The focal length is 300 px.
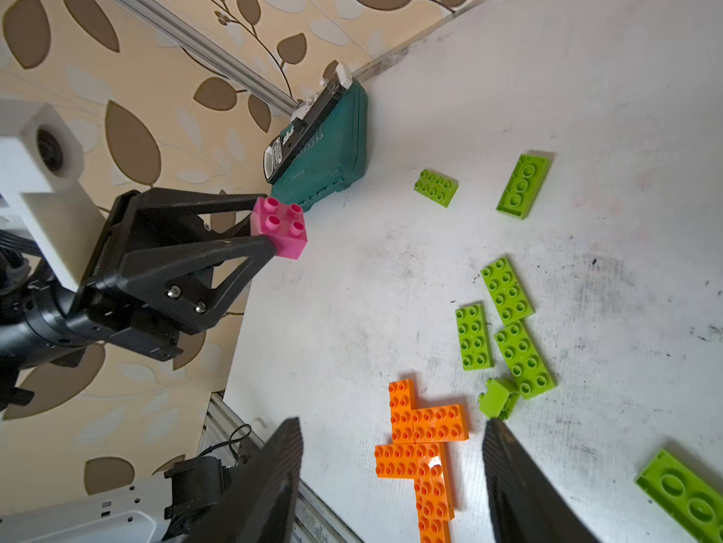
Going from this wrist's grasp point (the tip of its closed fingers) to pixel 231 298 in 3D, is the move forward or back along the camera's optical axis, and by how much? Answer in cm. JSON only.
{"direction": "forward", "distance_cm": 14.2}

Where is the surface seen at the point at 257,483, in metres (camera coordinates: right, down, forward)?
(-0.024, 0.047, 0.076)

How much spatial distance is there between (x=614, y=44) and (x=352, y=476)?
561mm

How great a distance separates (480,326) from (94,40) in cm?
86.1

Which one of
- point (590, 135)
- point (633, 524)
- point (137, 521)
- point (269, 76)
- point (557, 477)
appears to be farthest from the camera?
point (269, 76)

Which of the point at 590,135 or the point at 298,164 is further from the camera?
the point at 298,164

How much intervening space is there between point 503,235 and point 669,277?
14.5cm

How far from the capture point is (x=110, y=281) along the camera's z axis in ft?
0.67

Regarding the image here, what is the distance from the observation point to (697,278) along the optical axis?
0.21 m

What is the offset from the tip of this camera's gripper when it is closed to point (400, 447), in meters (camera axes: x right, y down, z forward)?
(0.036, 0.140, 0.256)

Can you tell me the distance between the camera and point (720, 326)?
19.4 cm

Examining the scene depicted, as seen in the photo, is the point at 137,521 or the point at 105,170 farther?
the point at 105,170

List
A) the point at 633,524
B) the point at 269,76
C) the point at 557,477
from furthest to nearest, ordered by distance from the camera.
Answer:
the point at 269,76
the point at 557,477
the point at 633,524

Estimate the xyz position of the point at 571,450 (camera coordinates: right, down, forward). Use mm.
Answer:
(181, 143, 246)

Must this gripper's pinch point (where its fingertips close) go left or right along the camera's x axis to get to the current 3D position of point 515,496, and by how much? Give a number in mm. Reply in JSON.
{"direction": "right", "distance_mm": 28}

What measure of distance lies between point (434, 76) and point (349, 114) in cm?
15.6

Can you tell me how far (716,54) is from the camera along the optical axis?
8.73 inches

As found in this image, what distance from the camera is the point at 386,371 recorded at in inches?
16.14

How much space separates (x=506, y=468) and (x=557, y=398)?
0.777 feet

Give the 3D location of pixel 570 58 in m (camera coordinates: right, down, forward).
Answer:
(0.233, -0.221, 0.311)

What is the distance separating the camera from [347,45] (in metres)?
0.62

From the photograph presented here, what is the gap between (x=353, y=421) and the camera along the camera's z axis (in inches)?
17.16

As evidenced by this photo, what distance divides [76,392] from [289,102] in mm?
782

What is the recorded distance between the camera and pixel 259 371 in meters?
0.66

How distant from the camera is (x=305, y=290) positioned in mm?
593

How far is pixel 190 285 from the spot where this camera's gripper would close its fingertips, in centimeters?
19.6

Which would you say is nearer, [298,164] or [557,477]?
[557,477]
